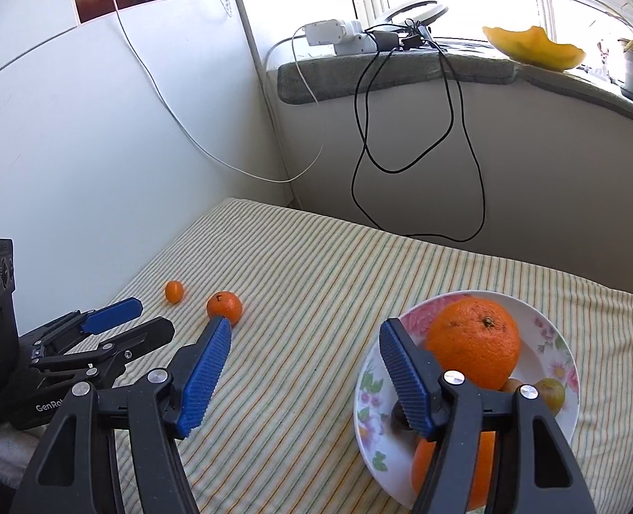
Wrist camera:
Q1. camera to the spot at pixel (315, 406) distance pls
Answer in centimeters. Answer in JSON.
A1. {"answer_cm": 19.9}

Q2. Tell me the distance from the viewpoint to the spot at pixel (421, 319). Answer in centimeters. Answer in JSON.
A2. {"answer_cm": 20.7}

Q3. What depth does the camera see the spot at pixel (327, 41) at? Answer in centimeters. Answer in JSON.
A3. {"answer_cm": 39.5}

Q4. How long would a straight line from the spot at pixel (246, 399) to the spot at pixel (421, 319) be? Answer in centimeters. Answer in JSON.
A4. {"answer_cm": 15.8}

